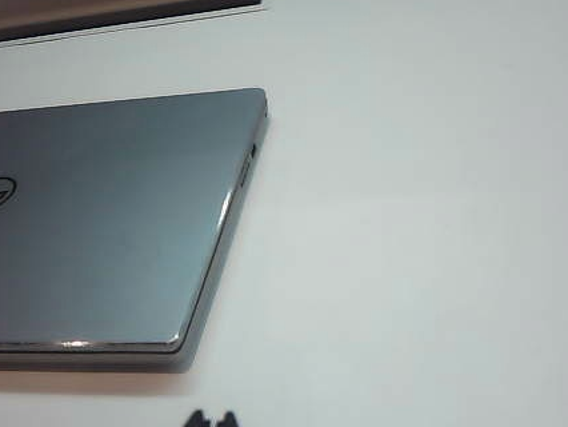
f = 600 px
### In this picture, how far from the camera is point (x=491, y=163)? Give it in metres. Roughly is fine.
0.35 m

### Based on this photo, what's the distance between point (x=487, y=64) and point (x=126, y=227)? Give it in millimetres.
279 mm

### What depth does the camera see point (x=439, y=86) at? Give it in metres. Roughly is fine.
0.42 m

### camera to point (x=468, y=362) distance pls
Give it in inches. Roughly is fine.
10 in

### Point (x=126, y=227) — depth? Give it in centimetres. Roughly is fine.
32 cm

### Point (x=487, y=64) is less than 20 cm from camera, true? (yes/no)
no

